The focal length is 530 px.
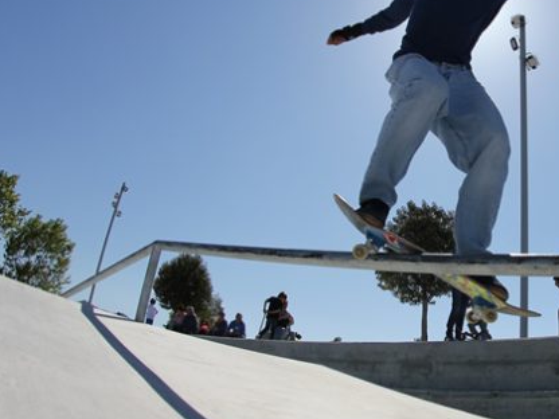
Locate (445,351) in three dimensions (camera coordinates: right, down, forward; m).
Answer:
(2.34, 2.00, 7.26)

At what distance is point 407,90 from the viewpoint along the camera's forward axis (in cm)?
270

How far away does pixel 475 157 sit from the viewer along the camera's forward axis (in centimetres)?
272

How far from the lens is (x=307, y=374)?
396 cm

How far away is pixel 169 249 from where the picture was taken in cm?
434

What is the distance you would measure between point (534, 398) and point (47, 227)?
106ft

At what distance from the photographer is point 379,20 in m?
3.49

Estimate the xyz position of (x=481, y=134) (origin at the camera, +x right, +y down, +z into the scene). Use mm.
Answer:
(1066, -394, 2683)

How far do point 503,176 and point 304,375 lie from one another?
205cm

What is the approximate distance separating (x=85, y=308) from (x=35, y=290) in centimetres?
56

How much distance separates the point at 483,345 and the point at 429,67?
5.24 m

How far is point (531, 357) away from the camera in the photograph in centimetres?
631

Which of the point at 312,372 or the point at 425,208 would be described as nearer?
the point at 312,372

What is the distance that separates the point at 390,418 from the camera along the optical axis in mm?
2993

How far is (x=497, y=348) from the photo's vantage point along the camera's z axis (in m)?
6.65

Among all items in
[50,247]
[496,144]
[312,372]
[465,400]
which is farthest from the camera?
[50,247]

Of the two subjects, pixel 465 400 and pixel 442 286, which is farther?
pixel 442 286

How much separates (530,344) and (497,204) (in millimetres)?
4525

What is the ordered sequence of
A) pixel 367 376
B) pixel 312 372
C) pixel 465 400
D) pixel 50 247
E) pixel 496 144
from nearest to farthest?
1. pixel 496 144
2. pixel 312 372
3. pixel 465 400
4. pixel 367 376
5. pixel 50 247

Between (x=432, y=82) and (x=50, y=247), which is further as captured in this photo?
(x=50, y=247)

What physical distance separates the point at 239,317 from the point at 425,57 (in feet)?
45.4

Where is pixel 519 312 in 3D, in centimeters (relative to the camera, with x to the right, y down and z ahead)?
(123, 53, 259)

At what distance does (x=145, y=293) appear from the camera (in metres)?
4.77
